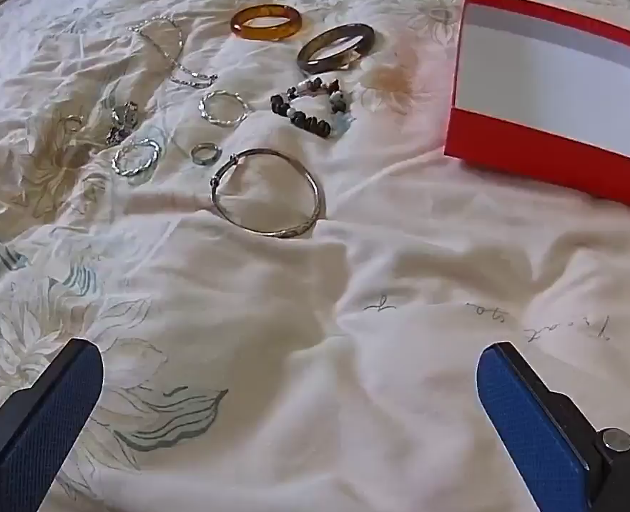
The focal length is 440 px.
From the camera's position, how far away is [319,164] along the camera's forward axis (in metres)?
0.288

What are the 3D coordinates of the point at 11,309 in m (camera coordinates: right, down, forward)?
(-0.182, 0.037, 0.220)

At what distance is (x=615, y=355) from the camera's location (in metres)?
0.176

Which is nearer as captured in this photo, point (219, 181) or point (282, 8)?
point (219, 181)

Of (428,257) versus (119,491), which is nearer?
(119,491)

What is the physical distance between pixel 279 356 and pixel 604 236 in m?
0.197

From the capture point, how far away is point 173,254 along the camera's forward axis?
0.757 ft

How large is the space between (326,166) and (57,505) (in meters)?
0.253

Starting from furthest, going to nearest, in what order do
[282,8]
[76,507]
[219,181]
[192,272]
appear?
1. [282,8]
2. [219,181]
3. [192,272]
4. [76,507]

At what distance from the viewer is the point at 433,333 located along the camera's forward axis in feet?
0.662

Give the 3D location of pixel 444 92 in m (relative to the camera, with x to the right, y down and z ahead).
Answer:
(0.104, -0.127, 0.323)

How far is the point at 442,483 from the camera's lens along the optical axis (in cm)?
15.6

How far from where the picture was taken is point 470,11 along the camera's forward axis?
35.2cm

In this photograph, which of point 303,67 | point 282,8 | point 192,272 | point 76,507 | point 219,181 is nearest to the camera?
point 76,507

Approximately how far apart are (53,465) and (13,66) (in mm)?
599

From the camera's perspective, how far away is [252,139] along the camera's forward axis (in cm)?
29.9

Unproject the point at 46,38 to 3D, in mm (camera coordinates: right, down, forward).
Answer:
(-347, -274, 441)

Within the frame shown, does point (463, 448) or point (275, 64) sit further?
point (275, 64)

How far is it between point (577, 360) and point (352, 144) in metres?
0.198

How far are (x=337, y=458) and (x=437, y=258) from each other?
114 millimetres

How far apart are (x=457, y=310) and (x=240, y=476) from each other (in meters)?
0.126

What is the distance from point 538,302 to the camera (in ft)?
0.680

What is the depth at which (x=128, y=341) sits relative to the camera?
19.2 centimetres
